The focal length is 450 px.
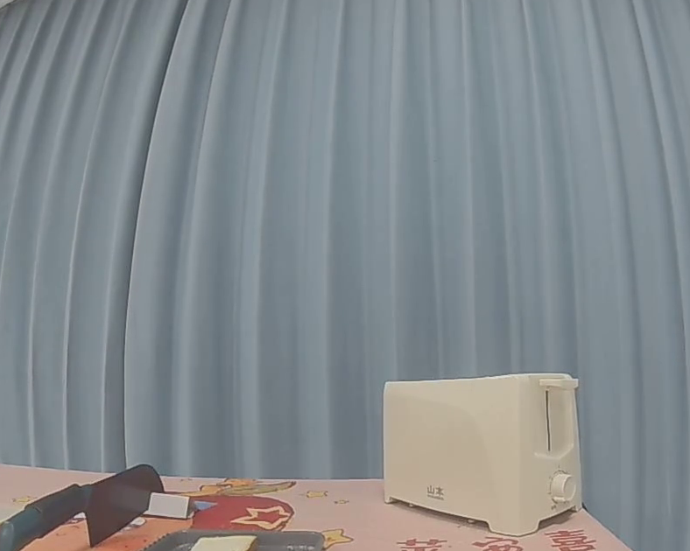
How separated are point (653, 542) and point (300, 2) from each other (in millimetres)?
2079

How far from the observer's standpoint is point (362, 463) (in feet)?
3.75

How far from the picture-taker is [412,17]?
145.9 centimetres

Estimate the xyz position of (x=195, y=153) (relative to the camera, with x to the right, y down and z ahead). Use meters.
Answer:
(-0.496, -0.407, 1.531)

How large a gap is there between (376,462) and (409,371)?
0.26m

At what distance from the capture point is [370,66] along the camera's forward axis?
1441mm

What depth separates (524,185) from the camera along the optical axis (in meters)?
1.23

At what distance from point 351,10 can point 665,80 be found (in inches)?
41.52

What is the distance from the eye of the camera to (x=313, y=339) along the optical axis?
48.83 inches

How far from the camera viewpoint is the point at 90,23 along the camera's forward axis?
1.85 metres

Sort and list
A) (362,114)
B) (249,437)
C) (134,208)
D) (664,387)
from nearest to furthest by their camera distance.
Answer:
(664,387)
(249,437)
(362,114)
(134,208)

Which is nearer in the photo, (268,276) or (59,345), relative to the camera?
(268,276)

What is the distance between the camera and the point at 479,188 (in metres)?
1.23

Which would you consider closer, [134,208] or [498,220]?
[498,220]

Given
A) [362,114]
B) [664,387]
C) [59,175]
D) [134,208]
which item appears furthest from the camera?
[59,175]

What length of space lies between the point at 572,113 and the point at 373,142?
597 millimetres

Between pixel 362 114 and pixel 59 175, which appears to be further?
pixel 59 175

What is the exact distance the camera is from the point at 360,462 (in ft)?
3.75

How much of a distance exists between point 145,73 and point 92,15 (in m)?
0.62

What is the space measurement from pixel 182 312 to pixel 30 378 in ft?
2.27

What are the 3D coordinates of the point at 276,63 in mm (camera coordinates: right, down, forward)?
(-240, -696, 1496)

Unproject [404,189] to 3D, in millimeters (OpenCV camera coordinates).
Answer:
(159, -243, 1286)

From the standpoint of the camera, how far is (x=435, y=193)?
128.1 centimetres
